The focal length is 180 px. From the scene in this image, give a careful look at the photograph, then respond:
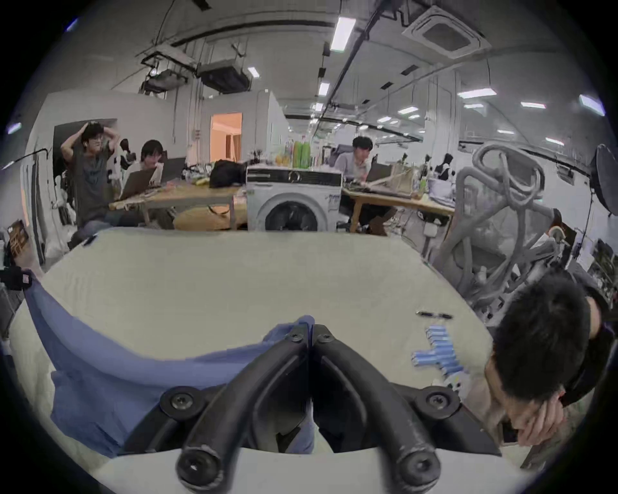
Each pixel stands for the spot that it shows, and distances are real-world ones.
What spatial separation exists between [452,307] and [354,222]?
0.848 meters

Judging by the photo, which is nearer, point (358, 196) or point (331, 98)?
point (358, 196)

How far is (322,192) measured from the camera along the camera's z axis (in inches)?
42.19

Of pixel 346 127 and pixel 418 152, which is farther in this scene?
pixel 346 127

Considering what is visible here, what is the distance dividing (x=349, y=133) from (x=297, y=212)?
23.464ft

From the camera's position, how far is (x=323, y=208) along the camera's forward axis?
1124 millimetres

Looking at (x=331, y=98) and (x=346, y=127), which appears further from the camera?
(x=346, y=127)

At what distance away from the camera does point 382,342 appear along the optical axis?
0.357 metres

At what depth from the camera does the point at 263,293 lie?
18.96 inches

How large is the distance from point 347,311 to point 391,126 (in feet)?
27.060

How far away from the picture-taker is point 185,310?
380 millimetres

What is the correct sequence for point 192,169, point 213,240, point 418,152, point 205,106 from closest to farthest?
1. point 213,240
2. point 192,169
3. point 205,106
4. point 418,152

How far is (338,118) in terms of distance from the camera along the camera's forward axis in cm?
614.7

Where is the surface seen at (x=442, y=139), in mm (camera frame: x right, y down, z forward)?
(4263, -3432, 4120)

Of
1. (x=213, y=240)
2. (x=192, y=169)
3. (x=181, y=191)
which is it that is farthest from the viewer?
(x=192, y=169)

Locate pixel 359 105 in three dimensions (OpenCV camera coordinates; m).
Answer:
(2.045, -5.776, 5.811)

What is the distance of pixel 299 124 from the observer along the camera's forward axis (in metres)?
6.185

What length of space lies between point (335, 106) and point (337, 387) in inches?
323.02

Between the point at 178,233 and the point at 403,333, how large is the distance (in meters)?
1.030

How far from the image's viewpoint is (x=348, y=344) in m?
0.354

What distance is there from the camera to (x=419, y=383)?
0.255 m

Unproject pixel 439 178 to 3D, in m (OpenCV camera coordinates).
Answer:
(2.598, -1.372, 2.880)

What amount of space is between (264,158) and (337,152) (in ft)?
3.295
